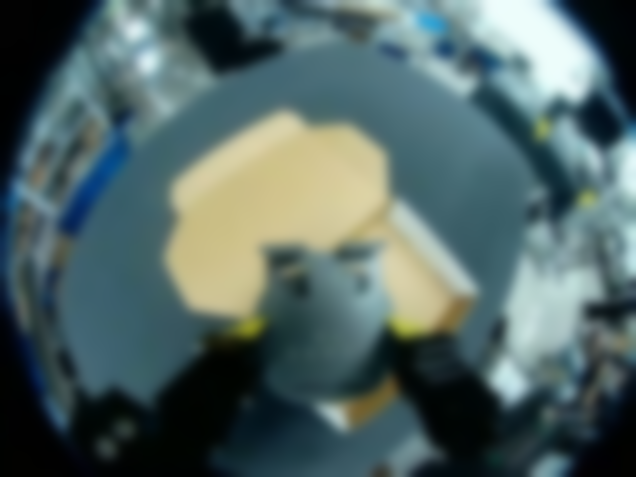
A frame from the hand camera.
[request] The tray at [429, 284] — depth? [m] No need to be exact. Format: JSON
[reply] {"estimate_m": 0.23}
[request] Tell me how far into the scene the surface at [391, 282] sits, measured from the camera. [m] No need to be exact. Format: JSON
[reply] {"estimate_m": 0.23}
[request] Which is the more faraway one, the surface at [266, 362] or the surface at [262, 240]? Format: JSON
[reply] {"estimate": "surface at [262, 240]"}
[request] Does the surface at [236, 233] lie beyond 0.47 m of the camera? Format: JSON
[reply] {"estimate": false}
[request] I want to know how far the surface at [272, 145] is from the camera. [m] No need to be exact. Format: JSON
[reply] {"estimate_m": 0.22}
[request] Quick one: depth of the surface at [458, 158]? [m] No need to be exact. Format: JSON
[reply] {"estimate_m": 0.29}
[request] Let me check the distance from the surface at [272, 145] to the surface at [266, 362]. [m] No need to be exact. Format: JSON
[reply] {"estimate_m": 0.22}
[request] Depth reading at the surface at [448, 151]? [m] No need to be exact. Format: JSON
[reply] {"estimate_m": 0.29}
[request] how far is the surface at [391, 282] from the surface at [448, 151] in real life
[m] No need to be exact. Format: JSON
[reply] {"estimate_m": 0.25}
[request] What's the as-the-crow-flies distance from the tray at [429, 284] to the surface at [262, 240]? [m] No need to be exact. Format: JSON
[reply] {"estimate_m": 0.19}
